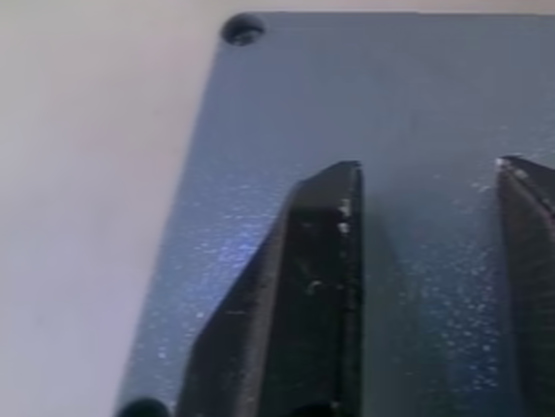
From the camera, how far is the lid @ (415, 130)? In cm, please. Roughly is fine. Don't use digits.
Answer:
eleven centimetres
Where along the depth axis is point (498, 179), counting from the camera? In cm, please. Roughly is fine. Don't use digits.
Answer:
ten centimetres
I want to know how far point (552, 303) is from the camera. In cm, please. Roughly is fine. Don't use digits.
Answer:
seven centimetres
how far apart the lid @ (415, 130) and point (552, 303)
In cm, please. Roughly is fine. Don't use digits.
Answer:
four centimetres
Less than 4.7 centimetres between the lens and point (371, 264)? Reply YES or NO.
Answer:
NO
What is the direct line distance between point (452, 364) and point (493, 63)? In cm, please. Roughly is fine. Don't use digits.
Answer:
five centimetres
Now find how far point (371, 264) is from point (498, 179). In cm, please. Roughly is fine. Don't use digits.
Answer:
two centimetres
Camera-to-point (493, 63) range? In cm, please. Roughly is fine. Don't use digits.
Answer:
eleven centimetres
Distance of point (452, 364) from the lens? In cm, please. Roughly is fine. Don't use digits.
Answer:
nine centimetres
